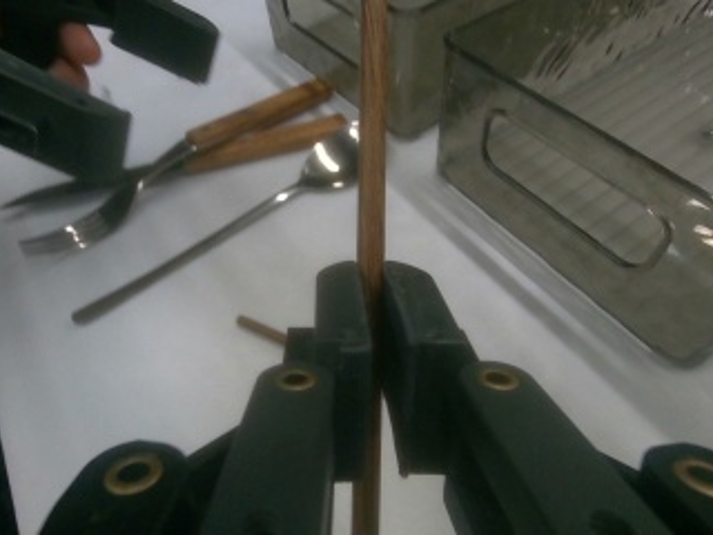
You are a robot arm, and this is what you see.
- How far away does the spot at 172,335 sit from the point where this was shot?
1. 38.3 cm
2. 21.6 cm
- 2
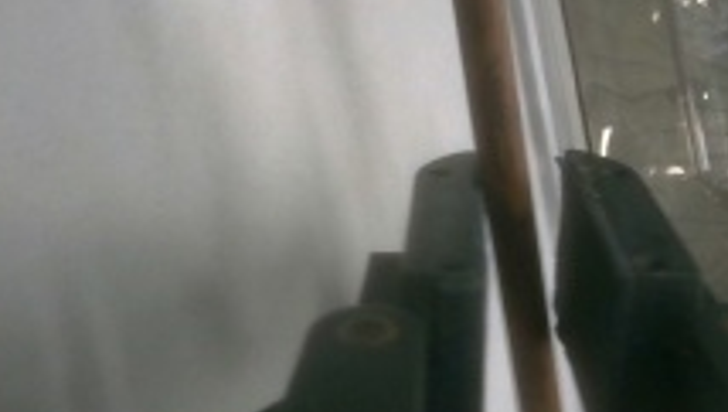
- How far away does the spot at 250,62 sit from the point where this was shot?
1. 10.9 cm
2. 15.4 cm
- 1
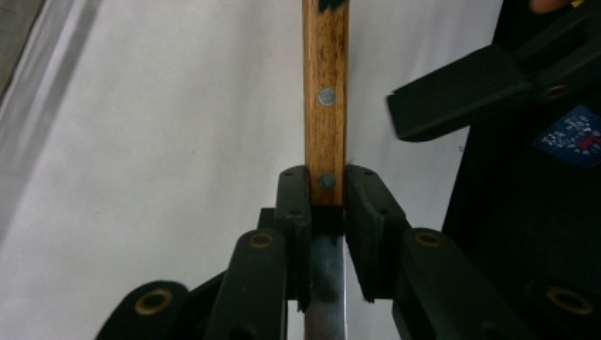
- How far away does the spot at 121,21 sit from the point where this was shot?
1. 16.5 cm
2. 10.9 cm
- 1
